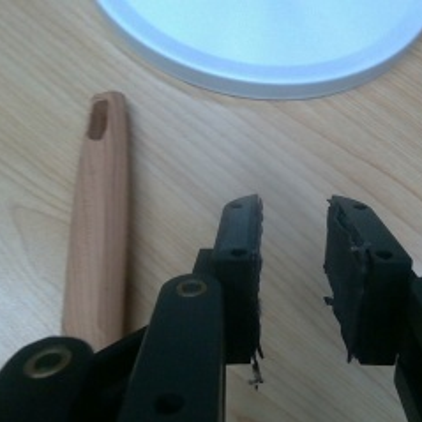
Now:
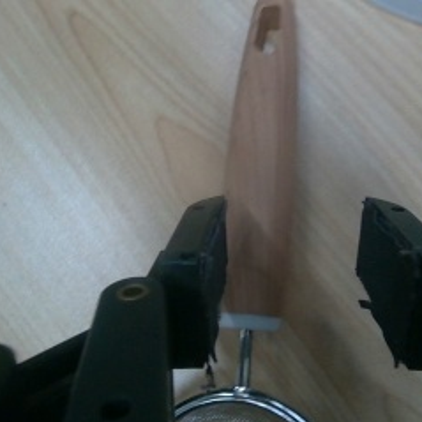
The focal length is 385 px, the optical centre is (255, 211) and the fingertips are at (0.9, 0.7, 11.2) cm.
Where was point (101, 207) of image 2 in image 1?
out of view
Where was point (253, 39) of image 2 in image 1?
[87, 130]
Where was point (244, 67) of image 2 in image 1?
[84, 153]
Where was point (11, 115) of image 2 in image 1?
out of view
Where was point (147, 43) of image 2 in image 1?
[0, 143]
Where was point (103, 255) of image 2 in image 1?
out of view
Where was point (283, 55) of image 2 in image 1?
[111, 139]
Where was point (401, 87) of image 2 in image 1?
[226, 149]
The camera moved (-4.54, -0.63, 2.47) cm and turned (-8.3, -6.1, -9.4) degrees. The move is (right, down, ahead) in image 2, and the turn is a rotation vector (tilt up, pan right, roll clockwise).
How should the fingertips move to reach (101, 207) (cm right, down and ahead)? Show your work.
Same point in image 1: out of view, so can't triangulate
Depth ≈ 13.8 cm
Right of the camera = (x − centre x) × depth / focal length = (101 − 255) × 13.8 / 385 = -5.5 cm
Down from the camera = (y − centre y) × depth / focal length = (207 − 211) × 13.8 / 385 = -0.1 cm
From the fingertips = (right, down, depth) − fingertips = (-5.5, -0.1, 13.8) − (0.9, 0.7, 11.2) = (-6.4, -0.8, 2.6) cm
Between the fingers? no
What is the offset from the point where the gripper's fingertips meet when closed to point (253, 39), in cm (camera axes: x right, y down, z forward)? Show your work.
Same point in image 1: (87, 130)
Lens distortion: small
Without the rotation = (87, 130) rotated by (8.3, 6.1, 9.4) degrees = (147, 50)
Shift in x = 147 − 253 = -106 px
Pixels from centre = 147 − 255 = -108 px
Depth = (focal length × move right − pixels from centre × move ahead) / shift = (385 × (-4.54) − (-108) × 2.47) / (-106) = (-1747.9 − (-266.76)) / (-106) = -1481.14 / (-106) = 14.0 cm
Right of the camera = (x − centre x) × depth / focal length = (253 − 255) × 14.0 / 385 = -0.1 cm
Down from the camera = (y − centre y) × depth / focal length = (39 − 211) × 14.0 / 385 = -6.3 cm
From the fingertips = (right, down, depth) − fingertips = (-0.1, -6.3, 14.0) − (0.9, 0.7, 11.2) = (-1.0, -7.0, 2.8) cm
Between the fingers? no
